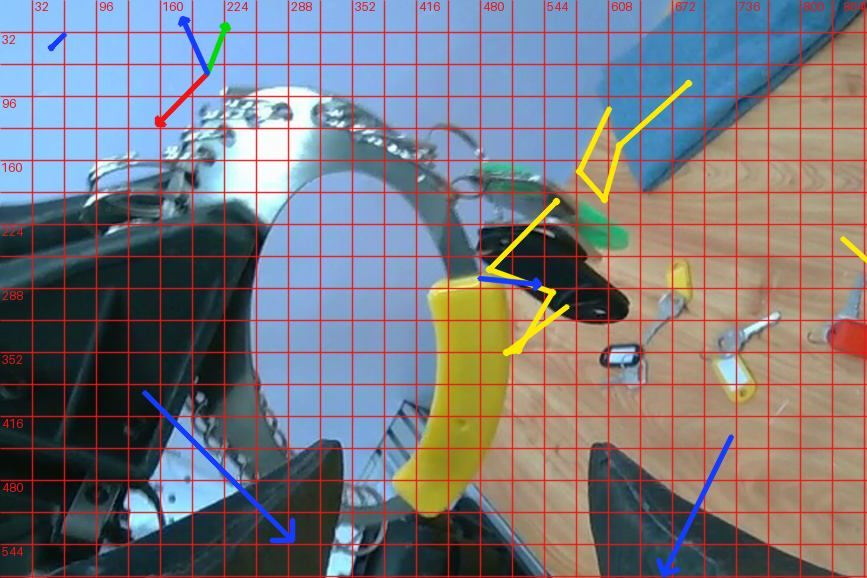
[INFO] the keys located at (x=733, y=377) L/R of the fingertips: Right
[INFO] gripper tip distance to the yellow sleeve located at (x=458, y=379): 1.9 cm
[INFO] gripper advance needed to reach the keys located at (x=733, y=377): 22.8 cm
